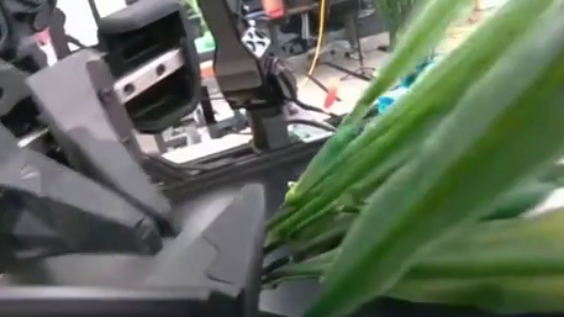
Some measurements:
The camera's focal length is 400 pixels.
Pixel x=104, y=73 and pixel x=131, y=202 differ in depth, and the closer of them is pixel x=131, y=202.
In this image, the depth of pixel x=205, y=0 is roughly 0.442 meters.
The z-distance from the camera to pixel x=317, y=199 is 0.106 meters.
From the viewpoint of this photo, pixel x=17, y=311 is 0.033 meters away.
